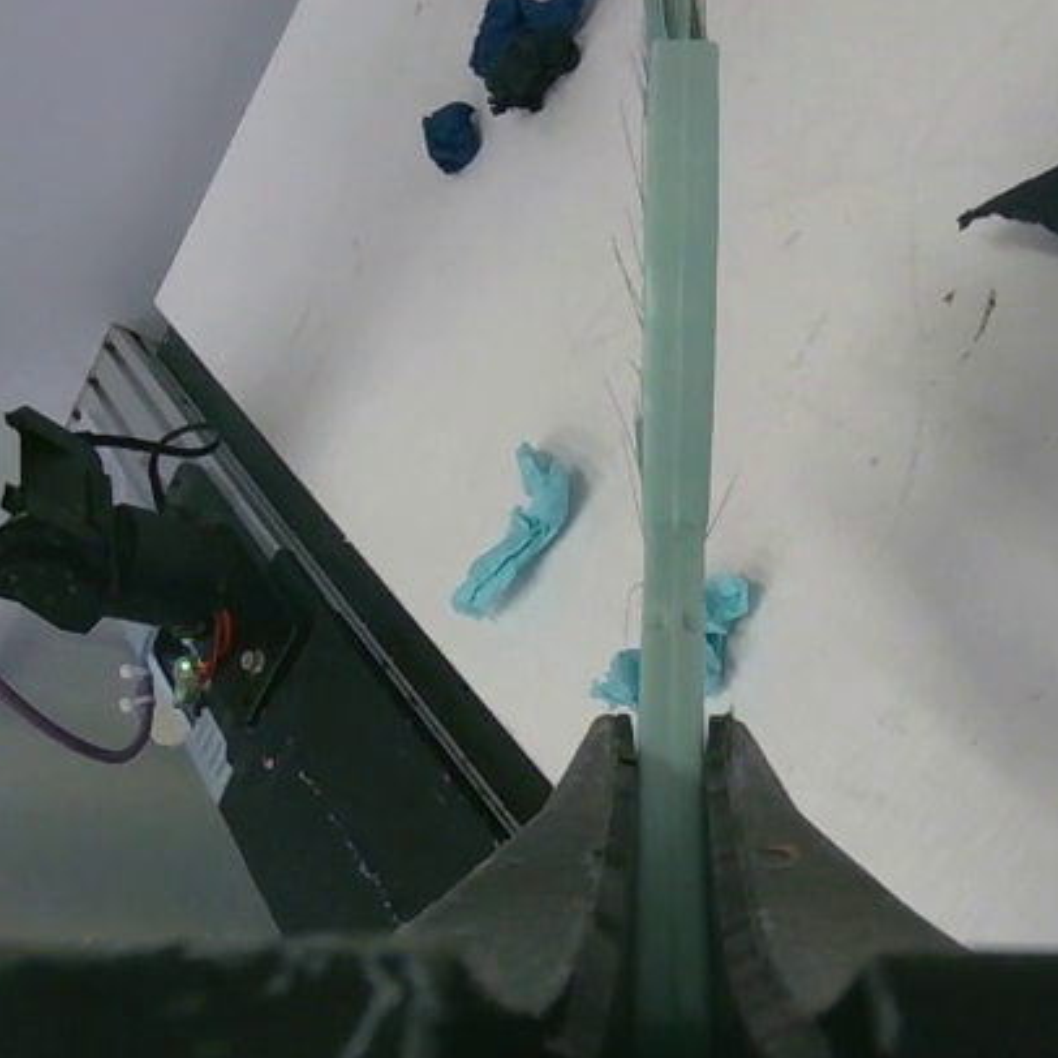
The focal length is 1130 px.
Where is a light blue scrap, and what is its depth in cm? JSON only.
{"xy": [535, 522], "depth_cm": 47.1}
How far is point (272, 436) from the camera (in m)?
0.65
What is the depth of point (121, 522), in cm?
59.4
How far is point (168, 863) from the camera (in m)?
0.63
